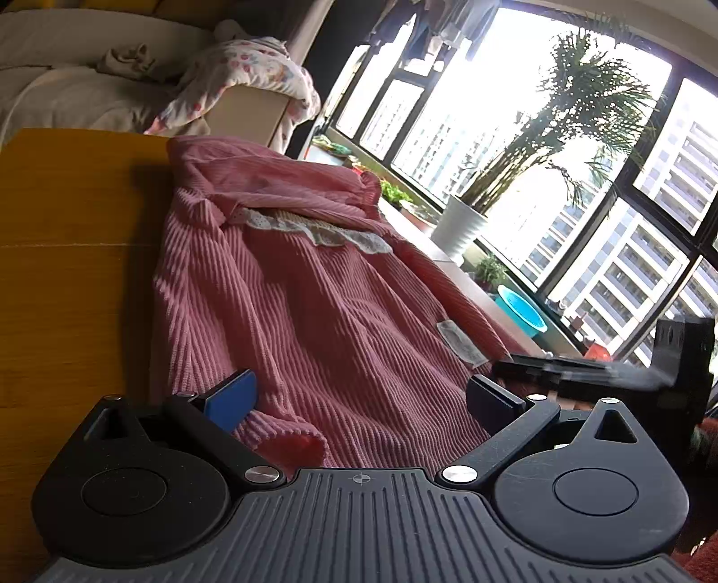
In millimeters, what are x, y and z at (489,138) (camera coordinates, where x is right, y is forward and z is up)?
(1016, 2281, 1248)

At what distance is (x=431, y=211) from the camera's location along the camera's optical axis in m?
2.673

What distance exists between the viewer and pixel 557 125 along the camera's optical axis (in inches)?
64.80

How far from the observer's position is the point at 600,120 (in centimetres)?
142.9

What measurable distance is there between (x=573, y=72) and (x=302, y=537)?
2.479 m

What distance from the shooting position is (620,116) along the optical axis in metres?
1.329

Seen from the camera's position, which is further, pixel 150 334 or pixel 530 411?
pixel 150 334

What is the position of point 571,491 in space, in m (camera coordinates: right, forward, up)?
(0.041, 0.048, -0.038)

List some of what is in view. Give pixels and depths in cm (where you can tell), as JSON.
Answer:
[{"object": "wooden table", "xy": [67, 269]}, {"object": "pink ribbed knit garment", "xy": [314, 305], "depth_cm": 21.9}, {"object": "blue bowl", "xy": [523, 310], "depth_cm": 182.7}, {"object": "potted palm", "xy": [462, 224], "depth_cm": 206.0}]

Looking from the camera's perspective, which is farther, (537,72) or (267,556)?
(537,72)

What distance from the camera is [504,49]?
1.842 metres

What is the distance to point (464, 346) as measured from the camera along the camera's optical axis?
28.2cm

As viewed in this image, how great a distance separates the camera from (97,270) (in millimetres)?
158

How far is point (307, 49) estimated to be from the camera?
3.446 feet

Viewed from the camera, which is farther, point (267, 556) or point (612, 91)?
point (612, 91)

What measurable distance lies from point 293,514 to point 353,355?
149 mm

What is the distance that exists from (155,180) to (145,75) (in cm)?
112.8

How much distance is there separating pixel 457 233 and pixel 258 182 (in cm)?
197.8
